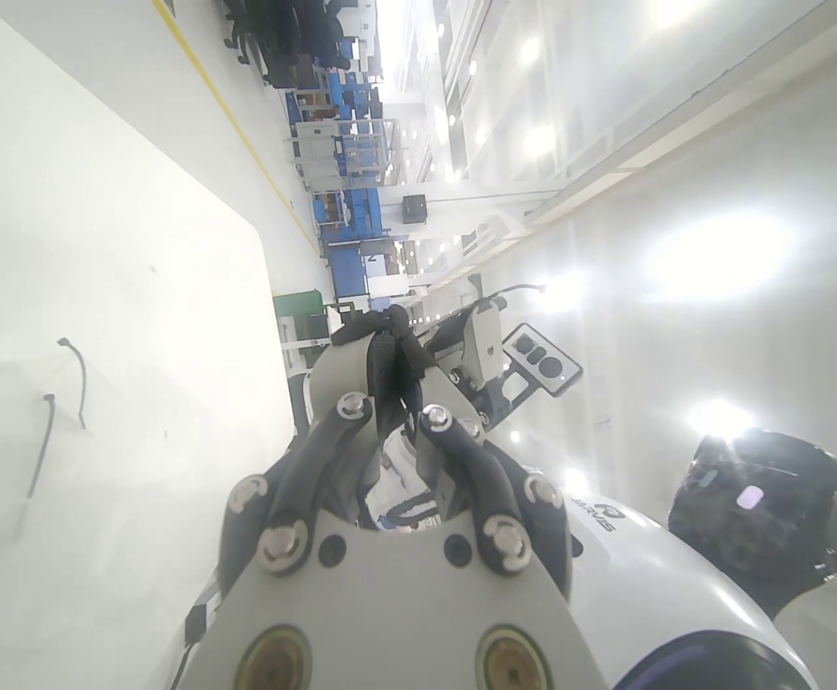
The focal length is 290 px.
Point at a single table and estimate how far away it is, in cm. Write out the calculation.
Location: (131, 196)
Opposite edges: (145, 139), (145, 679)
Span in pixels = 679 - 139 = 540 px
Physical span: about 61.2 cm
Distance from the camera = focal length * physical span / span in pixels = 290 * 61.2 / 540 = 32.9 cm
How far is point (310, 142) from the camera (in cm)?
444.1
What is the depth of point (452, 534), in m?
0.06
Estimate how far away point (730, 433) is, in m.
0.48
